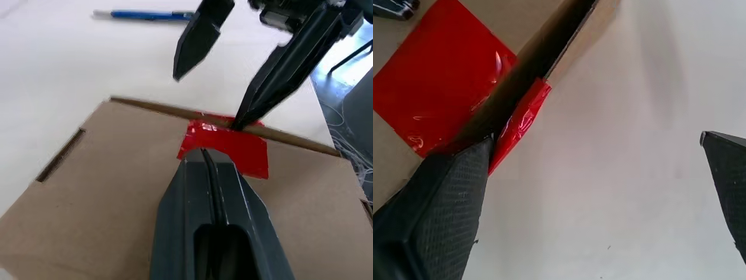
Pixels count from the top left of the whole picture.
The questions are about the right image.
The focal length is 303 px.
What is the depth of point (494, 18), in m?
0.09
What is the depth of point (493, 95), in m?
0.10
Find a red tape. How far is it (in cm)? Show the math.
Location: (439, 83)
Edge pixels: (394, 129), (482, 24)
Size in the image = √((482 − 394)² + (129 − 24)²) = 137 px
Actual size ≈ 4.3 cm
Distance = focal length × actual size / size in the image = 303 × 4.3 / 137 = 9.5 cm
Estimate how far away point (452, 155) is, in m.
0.07
